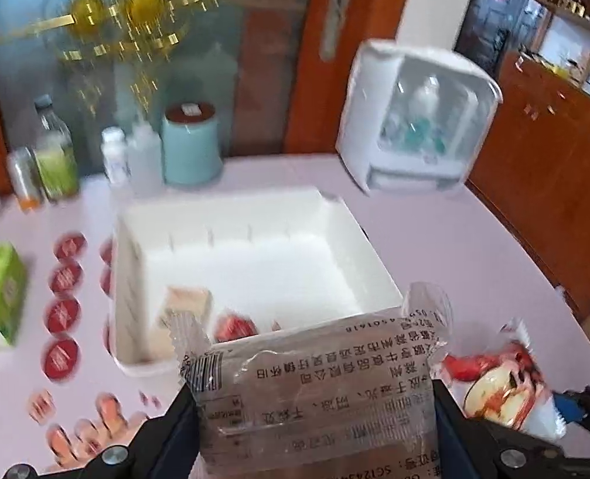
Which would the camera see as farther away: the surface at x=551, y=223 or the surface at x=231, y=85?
Checking the surface at x=551, y=223 against the surface at x=231, y=85, the farther from the camera turns out to be the surface at x=551, y=223.

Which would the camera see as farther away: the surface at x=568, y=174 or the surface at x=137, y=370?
Checking the surface at x=568, y=174 against the surface at x=137, y=370, the farther from the camera turns out to be the surface at x=568, y=174.

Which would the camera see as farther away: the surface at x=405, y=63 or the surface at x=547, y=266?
Checking the surface at x=405, y=63 against the surface at x=547, y=266, the farther from the camera turns out to be the surface at x=547, y=266.

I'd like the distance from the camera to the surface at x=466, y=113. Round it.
The photo places the surface at x=466, y=113 at a depth of 61 cm.

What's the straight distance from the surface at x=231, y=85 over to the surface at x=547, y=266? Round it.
As the crow flies, the surface at x=231, y=85 to the surface at x=547, y=266 is 198 cm.

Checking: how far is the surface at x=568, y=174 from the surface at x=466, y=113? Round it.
The distance separating the surface at x=568, y=174 and the surface at x=466, y=113 is roughly 151 cm.

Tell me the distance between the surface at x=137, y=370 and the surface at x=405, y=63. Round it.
The 3D distance between the surface at x=137, y=370 and the surface at x=405, y=63 comes to 59 cm.

